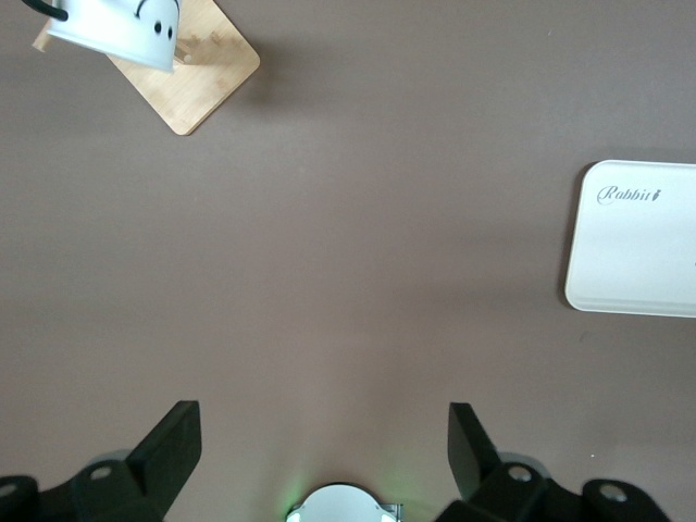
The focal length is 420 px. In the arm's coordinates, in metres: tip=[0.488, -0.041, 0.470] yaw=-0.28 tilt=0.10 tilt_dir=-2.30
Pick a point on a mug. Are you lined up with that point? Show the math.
Mug: pixel (128, 29)
Spot straight below the gripper: (357, 251)
Offset right in the image ≈ -0.167 m
Offset up in the image ≈ 0.218 m
Image right, in the arm's axes = (cos(yaw), sin(yaw)) = (cos(-0.28), sin(-0.28)) = (0.961, -0.276)
Image up, in the arm's axes = (-sin(yaw), cos(yaw)) = (0.276, 0.961)
Move = offset right * image right + offset up * image up = -0.167 * (0.961, -0.276) + 0.218 * (0.276, 0.961) = (-0.100, 0.256) m
New position = tip + move = (0.488, -0.041) + (-0.100, 0.256) = (0.388, 0.215) m
Distance to move = sqrt((-0.100)^2 + 0.256^2) = 0.275 m
Lined up (within 0.02 m)? 0.275 >= 0.02, so no
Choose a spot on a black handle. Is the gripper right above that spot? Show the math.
Black handle: pixel (61, 16)
Spot straight below the gripper: (357, 251)
Offset right in the image ≈ -0.206 m
Offset up in the image ≈ 0.222 m
Image right, in the arm's axes = (cos(yaw), sin(yaw)) = (cos(-0.28), sin(-0.28)) = (0.961, -0.276)
Image up, in the arm's axes = (-sin(yaw), cos(yaw)) = (0.276, 0.961)
Move = offset right * image right + offset up * image up = -0.206 * (0.961, -0.276) + 0.222 * (0.276, 0.961) = (-0.137, 0.270) m
New position = tip + move = (0.488, -0.041) + (-0.137, 0.270) = (0.351, 0.229) m
Distance to move = sqrt((-0.137)^2 + 0.270^2) = 0.303 m
Lined up (within 0.02 m)? 0.303 >= 0.02, so no
